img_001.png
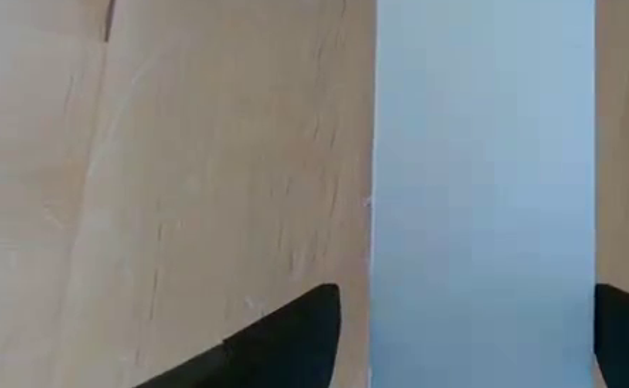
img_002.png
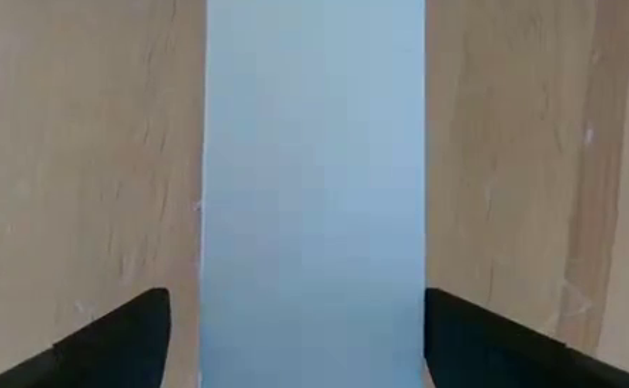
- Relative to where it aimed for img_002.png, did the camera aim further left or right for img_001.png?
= left
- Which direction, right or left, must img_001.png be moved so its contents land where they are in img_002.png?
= left
